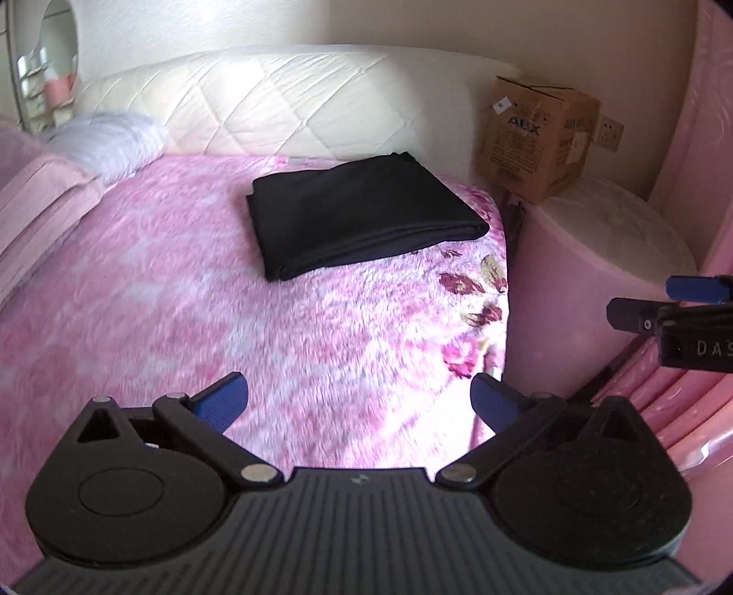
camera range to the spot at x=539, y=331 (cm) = 73.2
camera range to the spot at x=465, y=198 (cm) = 64.1
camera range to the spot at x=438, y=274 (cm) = 45.3
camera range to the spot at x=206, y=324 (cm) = 38.9
